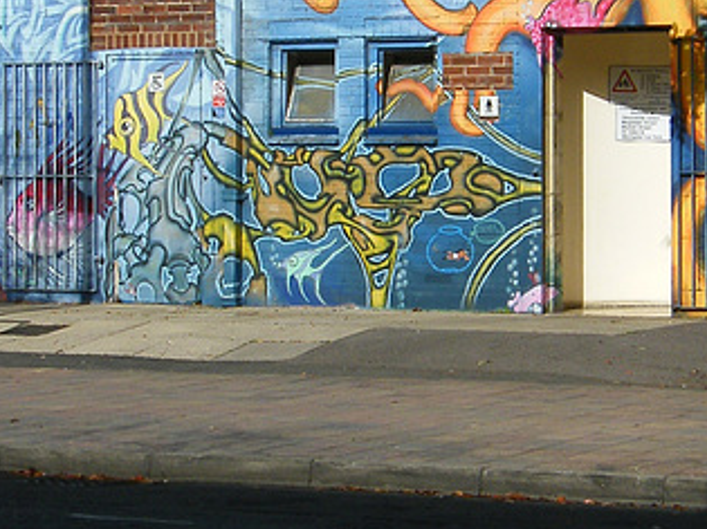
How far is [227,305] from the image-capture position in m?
18.6

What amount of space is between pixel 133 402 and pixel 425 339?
3.24 metres

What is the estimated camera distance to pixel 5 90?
62.9 ft

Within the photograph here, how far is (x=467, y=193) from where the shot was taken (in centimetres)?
1785

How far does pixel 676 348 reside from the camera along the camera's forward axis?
15.2 meters

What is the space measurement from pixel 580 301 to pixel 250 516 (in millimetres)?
9541

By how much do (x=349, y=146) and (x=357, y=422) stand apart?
6.32 m

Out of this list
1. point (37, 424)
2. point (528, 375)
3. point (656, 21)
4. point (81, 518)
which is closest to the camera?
point (81, 518)

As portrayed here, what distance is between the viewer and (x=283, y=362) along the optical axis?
15.2 meters

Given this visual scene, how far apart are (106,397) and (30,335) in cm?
367

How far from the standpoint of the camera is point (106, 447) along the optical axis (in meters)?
11.2

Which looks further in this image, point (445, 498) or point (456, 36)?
point (456, 36)

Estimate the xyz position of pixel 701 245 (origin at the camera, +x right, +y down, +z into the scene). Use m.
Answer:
(3.22, -0.18, 17.35)

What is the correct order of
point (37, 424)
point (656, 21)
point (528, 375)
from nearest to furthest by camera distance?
point (37, 424)
point (528, 375)
point (656, 21)

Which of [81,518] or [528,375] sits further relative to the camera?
[528,375]

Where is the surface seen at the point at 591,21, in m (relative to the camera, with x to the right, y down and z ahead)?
(2.23, -2.29, 17.43)

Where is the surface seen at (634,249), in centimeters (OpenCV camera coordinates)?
(275, -15, 1837)

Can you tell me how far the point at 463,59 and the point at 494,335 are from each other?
3329 mm

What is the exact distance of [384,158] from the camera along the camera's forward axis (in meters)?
18.0

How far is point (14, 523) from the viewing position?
908 centimetres

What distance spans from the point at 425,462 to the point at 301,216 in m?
7.98

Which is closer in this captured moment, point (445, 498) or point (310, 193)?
point (445, 498)

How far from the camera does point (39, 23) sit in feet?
62.6
